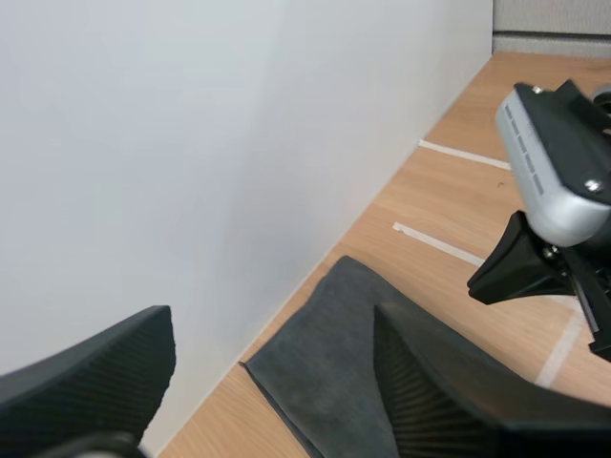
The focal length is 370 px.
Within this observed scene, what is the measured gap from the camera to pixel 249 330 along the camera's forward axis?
485 millimetres

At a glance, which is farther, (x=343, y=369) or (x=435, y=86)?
(x=435, y=86)

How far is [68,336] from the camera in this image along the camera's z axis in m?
0.315

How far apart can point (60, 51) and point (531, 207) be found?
0.300 metres

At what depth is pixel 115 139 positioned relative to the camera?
28.4 centimetres

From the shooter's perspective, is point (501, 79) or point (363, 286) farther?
point (501, 79)

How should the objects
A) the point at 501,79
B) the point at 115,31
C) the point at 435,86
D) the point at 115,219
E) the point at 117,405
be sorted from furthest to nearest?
the point at 501,79
the point at 435,86
the point at 115,219
the point at 115,31
the point at 117,405

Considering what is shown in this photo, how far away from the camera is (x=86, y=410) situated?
79mm

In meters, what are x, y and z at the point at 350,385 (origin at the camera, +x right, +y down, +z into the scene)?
(0.048, 0.194, 0.450)

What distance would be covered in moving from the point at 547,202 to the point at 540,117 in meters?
0.056

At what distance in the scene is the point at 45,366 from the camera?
0.077 meters

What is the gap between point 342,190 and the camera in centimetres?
51.5

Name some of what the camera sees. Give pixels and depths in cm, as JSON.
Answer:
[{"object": "towel", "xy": [335, 373], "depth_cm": 46.7}]

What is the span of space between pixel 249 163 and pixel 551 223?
282 millimetres

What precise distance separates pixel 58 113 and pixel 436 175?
519 millimetres

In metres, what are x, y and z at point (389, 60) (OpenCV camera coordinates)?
(0.103, -0.219, 0.485)

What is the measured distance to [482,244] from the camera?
50.2 centimetres

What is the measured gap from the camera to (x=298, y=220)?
0.472 meters
